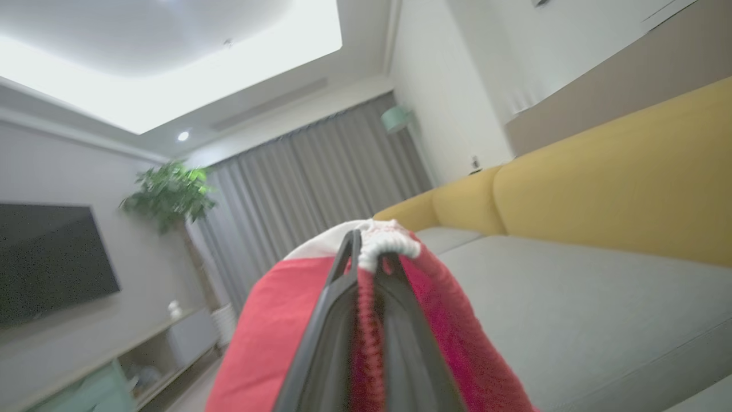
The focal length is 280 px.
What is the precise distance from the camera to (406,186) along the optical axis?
369.4cm

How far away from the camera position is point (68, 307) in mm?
1668

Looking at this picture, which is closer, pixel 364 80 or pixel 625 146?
pixel 625 146

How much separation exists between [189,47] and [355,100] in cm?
195.5

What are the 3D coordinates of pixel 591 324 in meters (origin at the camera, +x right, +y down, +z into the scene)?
(0.413, 0.196, 0.497)

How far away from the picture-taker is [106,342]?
191.1 cm

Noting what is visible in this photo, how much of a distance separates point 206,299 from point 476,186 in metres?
2.879

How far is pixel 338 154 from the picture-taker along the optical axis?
367.8 cm

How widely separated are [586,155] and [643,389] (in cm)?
69.0

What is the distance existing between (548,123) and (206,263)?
3.694 m

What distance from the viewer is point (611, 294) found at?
0.548m

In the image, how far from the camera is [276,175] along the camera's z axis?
3660 mm

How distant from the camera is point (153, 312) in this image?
2407mm

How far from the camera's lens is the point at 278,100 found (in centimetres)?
339.2

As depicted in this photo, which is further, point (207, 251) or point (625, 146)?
point (207, 251)

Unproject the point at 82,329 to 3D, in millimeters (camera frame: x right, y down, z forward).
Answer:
(-1928, 758, 1792)

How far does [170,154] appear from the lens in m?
3.549

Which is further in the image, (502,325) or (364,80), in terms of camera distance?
(364,80)

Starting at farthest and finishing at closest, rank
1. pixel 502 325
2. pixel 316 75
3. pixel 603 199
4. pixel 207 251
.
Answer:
1. pixel 207 251
2. pixel 316 75
3. pixel 603 199
4. pixel 502 325

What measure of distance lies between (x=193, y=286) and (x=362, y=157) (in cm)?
250.3

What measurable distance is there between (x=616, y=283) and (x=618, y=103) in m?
0.774

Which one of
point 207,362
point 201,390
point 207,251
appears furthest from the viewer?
point 207,251

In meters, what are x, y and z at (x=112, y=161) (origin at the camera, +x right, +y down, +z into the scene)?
(-2.468, -0.549, 2.618)
